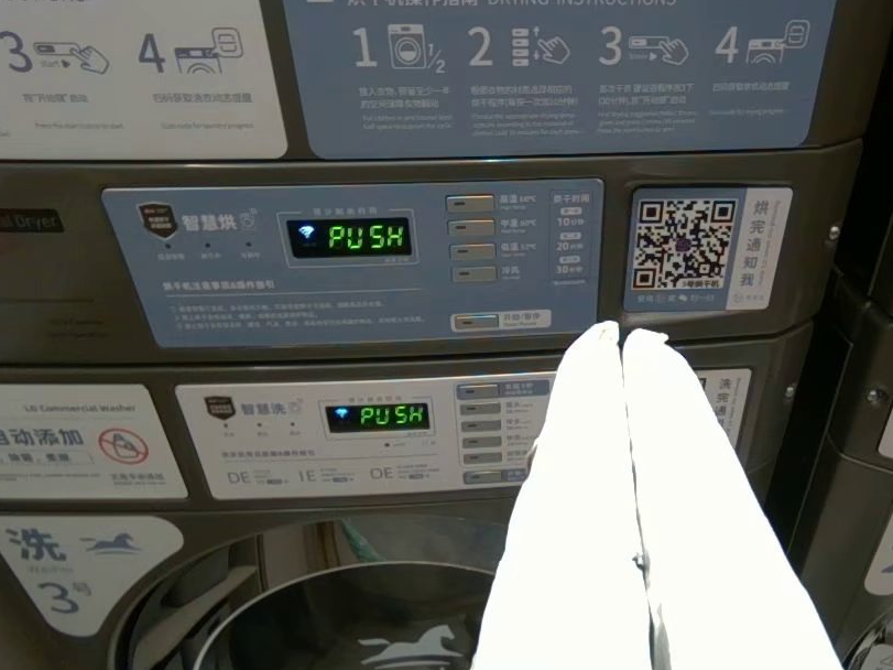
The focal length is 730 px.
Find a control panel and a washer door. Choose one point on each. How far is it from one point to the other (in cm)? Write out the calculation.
Control panel: pixel (356, 261), depth ≈ 43.4 cm
Washer door: pixel (367, 657), depth ≈ 70.7 cm
Difference in the image plane ≈ 33.8 cm
Depth difference = 70.7 - 43.4 = 27.3 cm
Distance = √(difference in the image plane² + depth difference²) = √(33.8² + 27.3²) = 43.4 cm
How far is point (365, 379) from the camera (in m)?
0.486
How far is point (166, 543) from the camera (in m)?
0.578
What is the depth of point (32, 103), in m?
0.371
